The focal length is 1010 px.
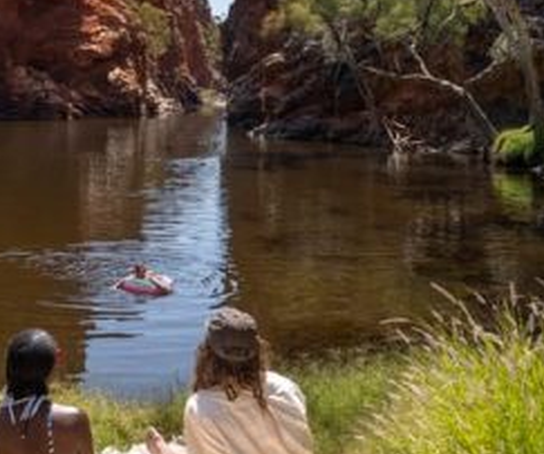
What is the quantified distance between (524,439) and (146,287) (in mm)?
10489

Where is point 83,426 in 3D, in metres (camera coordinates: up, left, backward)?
(-0.87, 0.83, -4.51)

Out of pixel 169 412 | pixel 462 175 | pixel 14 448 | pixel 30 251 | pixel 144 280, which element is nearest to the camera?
pixel 14 448

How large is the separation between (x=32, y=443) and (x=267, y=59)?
53.2 metres

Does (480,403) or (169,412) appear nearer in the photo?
(480,403)

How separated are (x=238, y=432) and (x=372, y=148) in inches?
1586

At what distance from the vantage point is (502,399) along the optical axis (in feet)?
14.3

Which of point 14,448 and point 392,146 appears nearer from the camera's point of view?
point 14,448

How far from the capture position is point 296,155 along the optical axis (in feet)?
131

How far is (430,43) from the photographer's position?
42792mm

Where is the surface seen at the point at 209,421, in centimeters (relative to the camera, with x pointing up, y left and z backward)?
(-84, 28, -456)

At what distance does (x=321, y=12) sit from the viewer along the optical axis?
43223 mm

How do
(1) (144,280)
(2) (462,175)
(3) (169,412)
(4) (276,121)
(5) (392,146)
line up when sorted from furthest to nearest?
(4) (276,121) > (5) (392,146) > (2) (462,175) > (1) (144,280) > (3) (169,412)

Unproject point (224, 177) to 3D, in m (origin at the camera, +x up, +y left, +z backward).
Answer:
(1.49, 1.43, -30.83)

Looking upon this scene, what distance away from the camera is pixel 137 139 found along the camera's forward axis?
4766 cm

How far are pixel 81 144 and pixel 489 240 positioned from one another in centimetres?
2716

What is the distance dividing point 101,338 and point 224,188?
52.3ft

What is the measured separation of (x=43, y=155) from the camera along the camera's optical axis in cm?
3688

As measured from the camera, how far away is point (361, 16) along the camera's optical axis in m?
44.0

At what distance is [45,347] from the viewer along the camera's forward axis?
4.41 meters

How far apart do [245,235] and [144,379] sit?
929 cm

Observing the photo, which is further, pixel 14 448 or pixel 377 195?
pixel 377 195

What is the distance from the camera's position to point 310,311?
13563mm
